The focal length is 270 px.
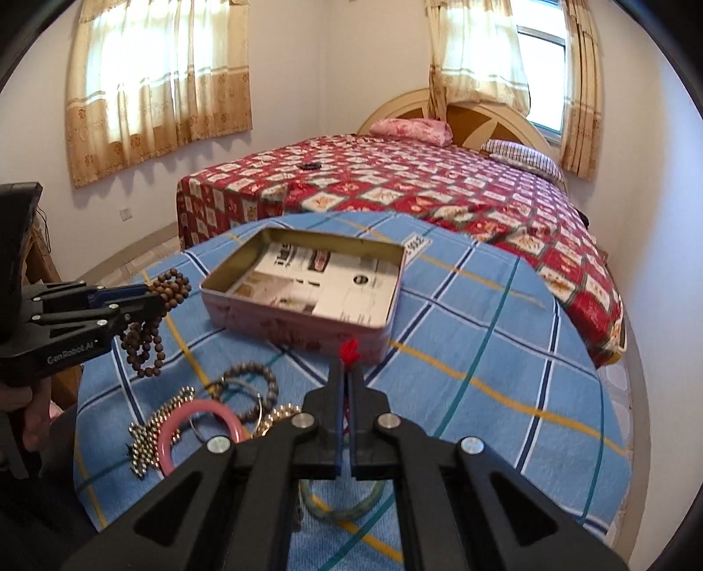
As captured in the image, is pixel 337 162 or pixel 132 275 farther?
pixel 132 275

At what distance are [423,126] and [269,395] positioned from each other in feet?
6.938

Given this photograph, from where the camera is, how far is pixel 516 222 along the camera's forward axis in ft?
1.692

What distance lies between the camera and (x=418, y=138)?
1.647 metres

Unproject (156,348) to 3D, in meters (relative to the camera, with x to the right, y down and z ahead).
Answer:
(-0.149, 0.039, 0.174)

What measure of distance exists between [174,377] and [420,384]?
230mm

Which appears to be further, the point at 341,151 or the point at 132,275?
the point at 132,275

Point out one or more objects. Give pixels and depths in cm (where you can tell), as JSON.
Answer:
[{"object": "open pink tin box", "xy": [299, 328], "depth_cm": 23.4}, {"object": "silver bead chain", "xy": [150, 435]}, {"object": "green bangle", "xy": [348, 504]}, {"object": "grey bead bracelet", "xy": [255, 381]}, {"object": "pink bangle", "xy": [197, 428]}, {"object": "brown wooden bead bracelet", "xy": [171, 288]}]

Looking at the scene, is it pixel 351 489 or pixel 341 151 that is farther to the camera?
pixel 341 151

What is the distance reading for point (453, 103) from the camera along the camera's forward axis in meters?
1.649

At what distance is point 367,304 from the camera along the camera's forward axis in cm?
29.9

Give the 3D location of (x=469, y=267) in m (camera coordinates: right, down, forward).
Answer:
(0.178, -0.045, 0.348)

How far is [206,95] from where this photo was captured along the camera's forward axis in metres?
1.339

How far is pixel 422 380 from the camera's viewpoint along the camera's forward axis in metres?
0.222

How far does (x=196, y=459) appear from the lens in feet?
0.183

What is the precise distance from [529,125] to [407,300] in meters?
2.191

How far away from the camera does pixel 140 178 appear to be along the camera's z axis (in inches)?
53.24

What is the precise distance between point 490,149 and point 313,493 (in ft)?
6.991
